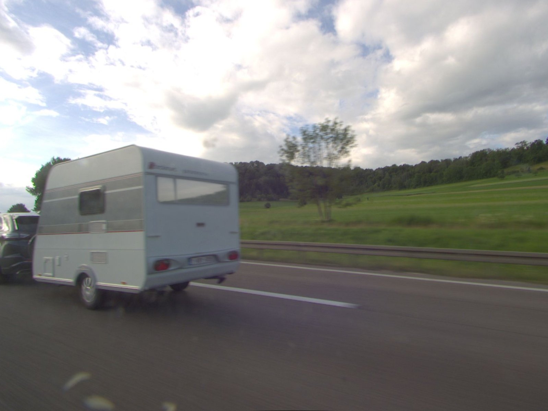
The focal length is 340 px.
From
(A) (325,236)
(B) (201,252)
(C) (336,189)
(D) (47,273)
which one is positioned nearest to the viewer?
(B) (201,252)

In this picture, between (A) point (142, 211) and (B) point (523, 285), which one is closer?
(A) point (142, 211)

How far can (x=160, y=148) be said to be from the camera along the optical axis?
15.4ft

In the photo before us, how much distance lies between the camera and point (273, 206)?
5741 millimetres

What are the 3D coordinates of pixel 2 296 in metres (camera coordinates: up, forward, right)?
(-1.69, 6.72, -5.22)

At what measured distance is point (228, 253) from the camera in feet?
15.3

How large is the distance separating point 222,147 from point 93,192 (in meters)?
2.42

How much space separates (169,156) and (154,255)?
1.31 m

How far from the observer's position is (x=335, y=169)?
97.7ft

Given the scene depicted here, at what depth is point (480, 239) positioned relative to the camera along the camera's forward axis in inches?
575

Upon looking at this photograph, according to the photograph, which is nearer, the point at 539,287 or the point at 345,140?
the point at 539,287

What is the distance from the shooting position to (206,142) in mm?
4608

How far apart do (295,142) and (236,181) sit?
26.1 metres

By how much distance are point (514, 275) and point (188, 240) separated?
8883mm

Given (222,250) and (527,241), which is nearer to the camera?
(222,250)

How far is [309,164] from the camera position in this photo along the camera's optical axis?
33043 mm

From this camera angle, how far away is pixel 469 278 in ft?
28.7

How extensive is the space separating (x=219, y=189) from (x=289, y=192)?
81.9 ft

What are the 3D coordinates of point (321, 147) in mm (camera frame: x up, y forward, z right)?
(5637, 33736, 4840)

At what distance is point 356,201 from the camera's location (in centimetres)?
3107

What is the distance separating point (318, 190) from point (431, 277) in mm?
23085

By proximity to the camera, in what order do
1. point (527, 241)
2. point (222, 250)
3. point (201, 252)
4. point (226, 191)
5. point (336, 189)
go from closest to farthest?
point (201, 252) < point (222, 250) < point (226, 191) < point (527, 241) < point (336, 189)

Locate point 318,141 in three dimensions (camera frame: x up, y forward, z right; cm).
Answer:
(556, 3028, 403)
